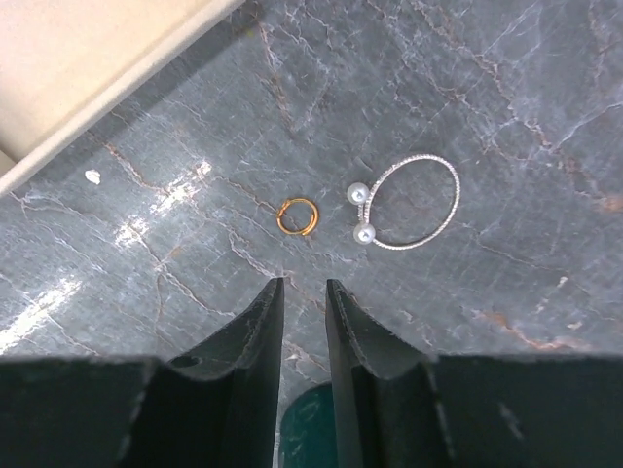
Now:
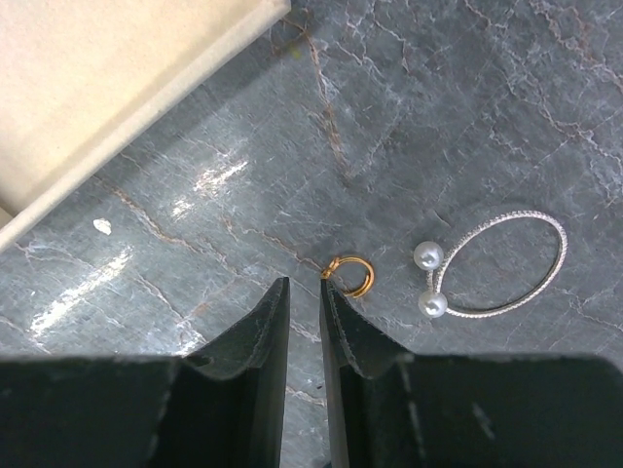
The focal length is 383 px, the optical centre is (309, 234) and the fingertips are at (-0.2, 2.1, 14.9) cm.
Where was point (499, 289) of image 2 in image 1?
[416, 224]
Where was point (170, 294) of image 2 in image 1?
[149, 239]
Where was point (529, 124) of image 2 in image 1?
[421, 89]
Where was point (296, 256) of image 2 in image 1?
[255, 200]
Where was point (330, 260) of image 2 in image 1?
[282, 202]
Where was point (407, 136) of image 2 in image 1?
[335, 98]
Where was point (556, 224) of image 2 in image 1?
[450, 167]
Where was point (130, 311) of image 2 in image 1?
[113, 257]
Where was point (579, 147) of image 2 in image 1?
[458, 107]
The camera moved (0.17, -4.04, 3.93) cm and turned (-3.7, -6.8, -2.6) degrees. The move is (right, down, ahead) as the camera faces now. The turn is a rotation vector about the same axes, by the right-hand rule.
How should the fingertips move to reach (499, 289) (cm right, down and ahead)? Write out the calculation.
Same point in image 1: (416, 224)
Lens distortion: small
With the camera's turn undone = (416, 224) rotated by (3.7, 6.8, 2.6) degrees = (468, 204)
Disparity in y = 204 - 289 = -85 px
Pixels from centre = 204 - 234 = -30 px
Depth = (focal length * move down - pixels from centre * move ahead) / disparity = (383 * (-4.04) - (-30) * 3.93) / (-85) = (-1547.32 - (-117.9)) / (-85) = -1429.42 / (-85) = 16.8 cm
Right of the camera = (x - centre x) * depth / focal length = (499 - 309) * 16.8 / 383 = 8.3 cm
Down from the camera = (y - centre y) * depth / focal length = (289 - 234) * 16.8 / 383 = 2.4 cm
Offset = (right, down, depth) - fingertips = (8.3, 2.4, 16.8) - (-0.2, 2.1, 14.9) = (8.5, 0.3, 1.9) cm
Would closing now pinch that exact spot? no
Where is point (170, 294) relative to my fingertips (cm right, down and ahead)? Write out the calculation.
Same point in image 1: (149, 239)
Lens distortion: small
With the camera's turn undone = (149, 239) rotated by (3.7, 6.8, 2.6) degrees = (200, 209)
Disparity in y = 209 - 294 = -85 px
Pixels from centre = 209 - 234 = -25 px
Depth = (focal length * move down - pixels from centre * move ahead) / disparity = (383 * (-4.04) - (-25) * 3.93) / (-85) = (-1547.32 - (-98.25)) / (-85) = -1449.07 / (-85) = 17.0 cm
Right of the camera = (x - centre x) * depth / focal length = (170 - 309) * 17.0 / 383 = -6.2 cm
Down from the camera = (y - centre y) * depth / focal length = (294 - 234) * 17.0 / 383 = 2.7 cm
Offset = (right, down, depth) - fingertips = (-6.2, 2.7, 17.0) - (-0.2, 2.1, 14.9) = (-6.0, 0.6, 2.1) cm
Would closing now pinch that exact spot? no
